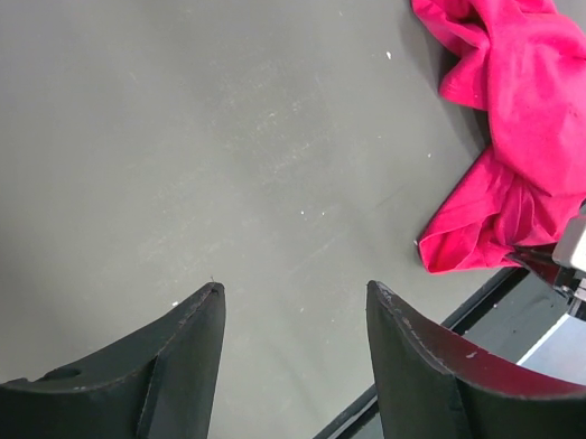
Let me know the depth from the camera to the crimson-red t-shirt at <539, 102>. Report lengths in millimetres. ~411 millimetres.
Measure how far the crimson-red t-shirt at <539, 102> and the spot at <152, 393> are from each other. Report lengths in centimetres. ~44.4 centimetres.
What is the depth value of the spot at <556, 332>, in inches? ~24.4 inches.
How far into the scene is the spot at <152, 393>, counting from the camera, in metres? ~0.076 metres.
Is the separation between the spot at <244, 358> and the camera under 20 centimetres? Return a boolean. False
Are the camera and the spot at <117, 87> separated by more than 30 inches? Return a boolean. False
